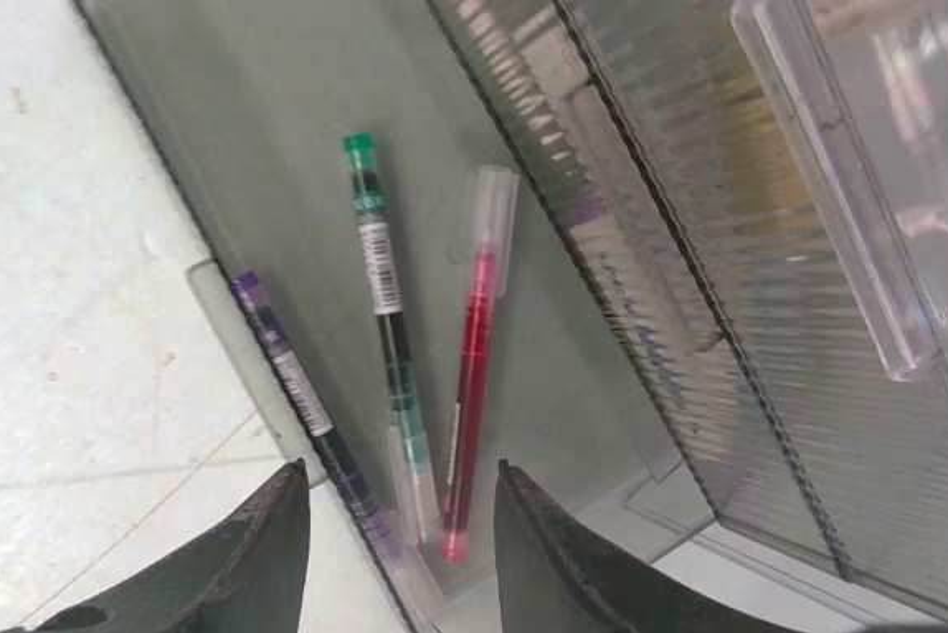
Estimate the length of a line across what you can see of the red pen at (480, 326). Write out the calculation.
Actual size ≈ 14.3 cm
Endpoints: (454, 560), (499, 167)
Size in pixels = √((499 - 454)² + (560 - 167)²) = 396 px
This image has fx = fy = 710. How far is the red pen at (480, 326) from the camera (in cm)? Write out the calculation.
Distance from the camera = focal length · actual size / size in pixels = 710 · 14.3 / 396 = 25.6 cm
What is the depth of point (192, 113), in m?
0.229
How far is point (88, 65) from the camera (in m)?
0.219
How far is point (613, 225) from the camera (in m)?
0.184
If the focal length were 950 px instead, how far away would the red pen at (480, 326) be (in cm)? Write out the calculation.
Distance from the camera = focal length · actual size / size in pixels = 950 · 14.3 / 396 = 34.3 cm
